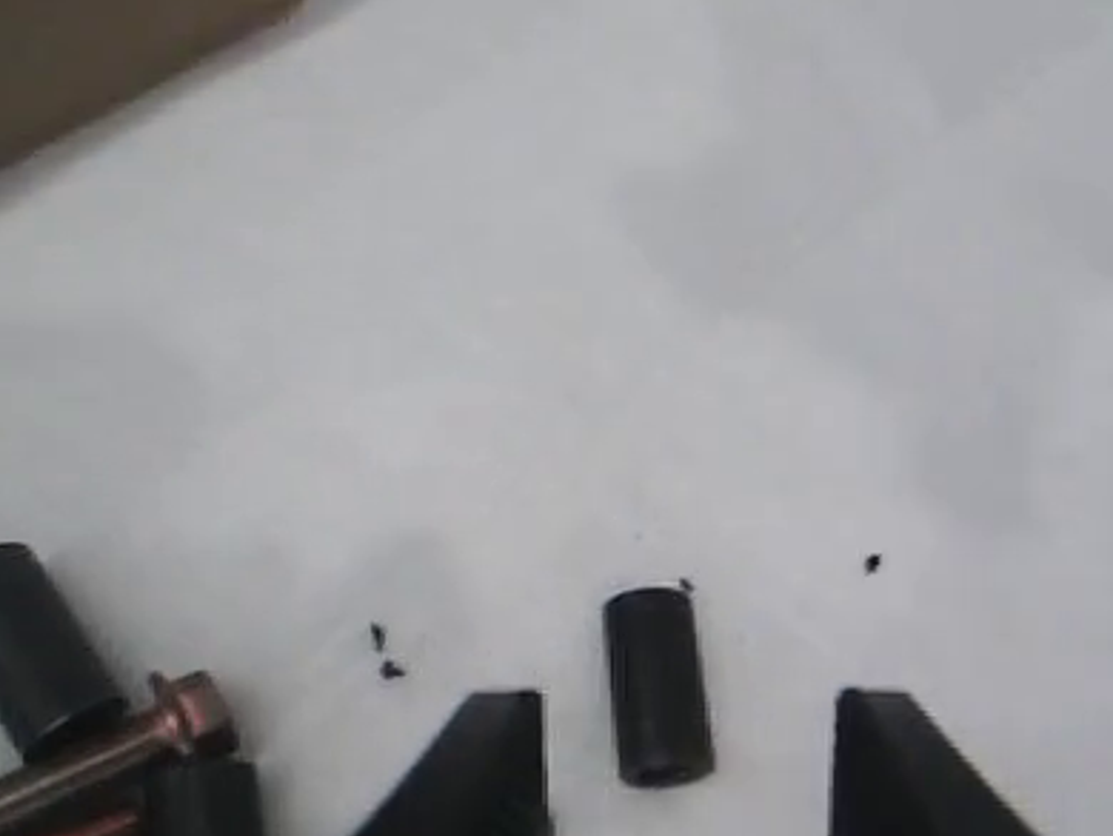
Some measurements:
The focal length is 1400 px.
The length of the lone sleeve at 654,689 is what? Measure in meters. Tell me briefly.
The longest side of the lone sleeve at 654,689 is approximately 0.036 m.
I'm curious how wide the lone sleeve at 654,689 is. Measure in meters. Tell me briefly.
A gripper closing on the lone sleeve at 654,689 needs an opening of about 0.017 m.
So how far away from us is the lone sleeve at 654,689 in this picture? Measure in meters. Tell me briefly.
The lone sleeve at 654,689 sits 0.253 m from the camera.
